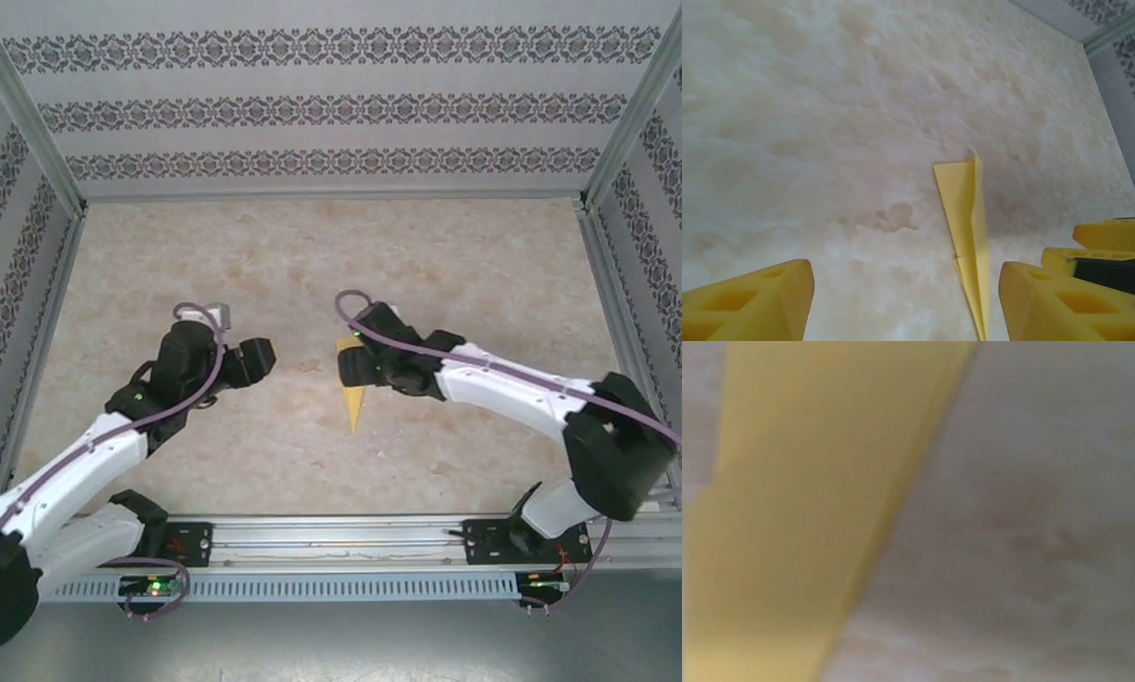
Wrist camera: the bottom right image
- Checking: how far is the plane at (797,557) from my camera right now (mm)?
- 179 millimeters
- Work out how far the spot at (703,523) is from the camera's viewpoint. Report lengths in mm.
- 179 millimeters
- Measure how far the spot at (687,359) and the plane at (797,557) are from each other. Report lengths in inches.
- 3.0 inches
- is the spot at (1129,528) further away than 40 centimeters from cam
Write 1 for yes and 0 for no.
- 0
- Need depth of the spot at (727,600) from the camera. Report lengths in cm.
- 17.7 centimeters
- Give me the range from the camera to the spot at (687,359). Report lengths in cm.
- 18.5 centimeters
